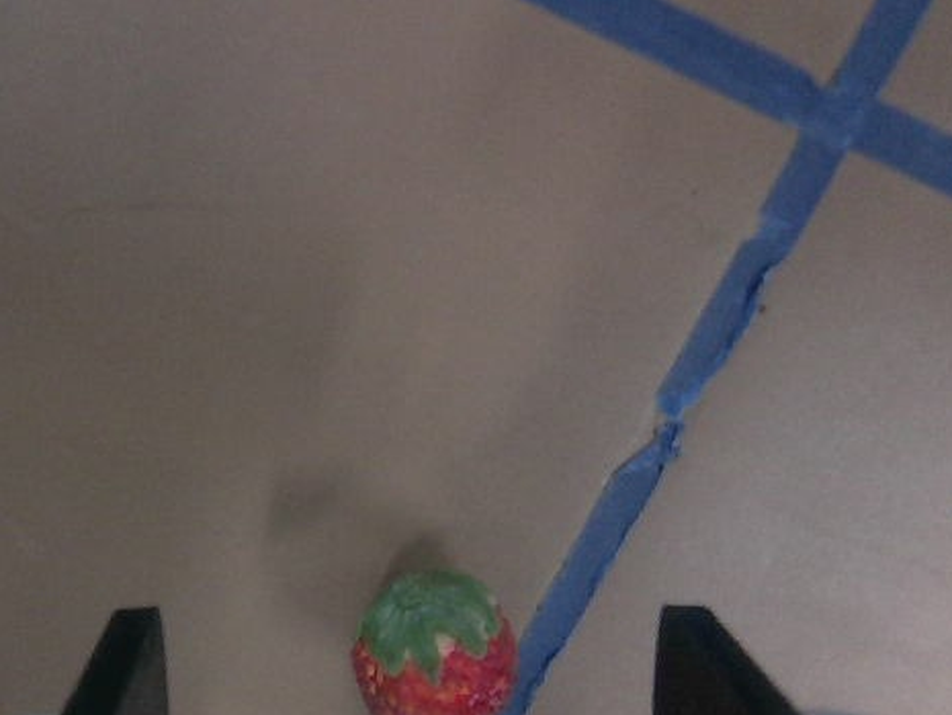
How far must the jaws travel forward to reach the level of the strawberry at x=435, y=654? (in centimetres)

1.5

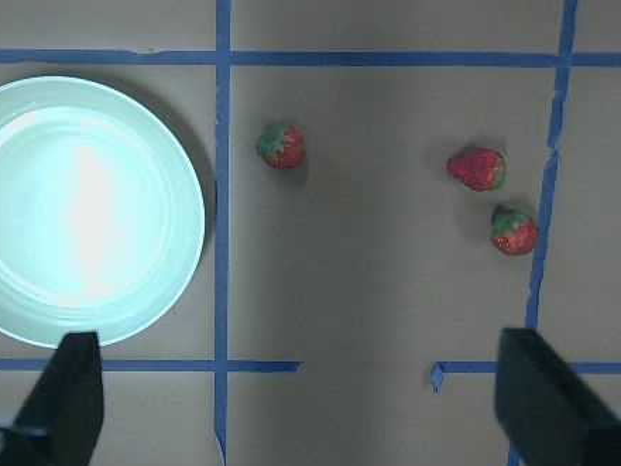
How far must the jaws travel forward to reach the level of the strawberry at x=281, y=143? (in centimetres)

29.1

